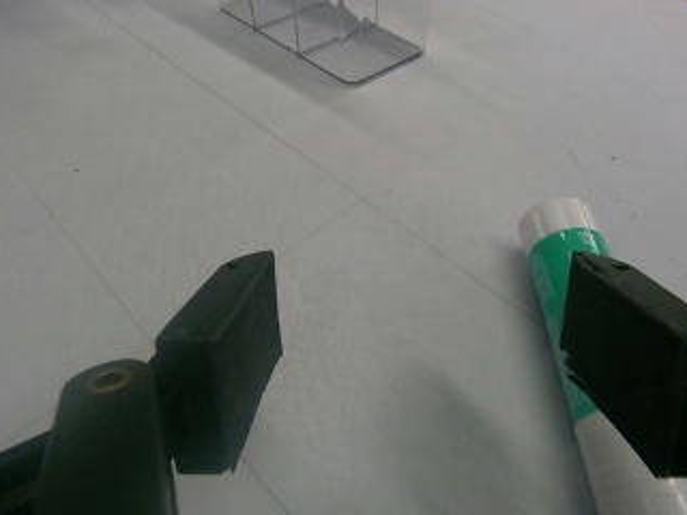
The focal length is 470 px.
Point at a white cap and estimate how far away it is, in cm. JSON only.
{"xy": [561, 213], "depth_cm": 15.5}
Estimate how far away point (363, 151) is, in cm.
20.8
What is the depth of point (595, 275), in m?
0.086
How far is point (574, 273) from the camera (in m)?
0.092
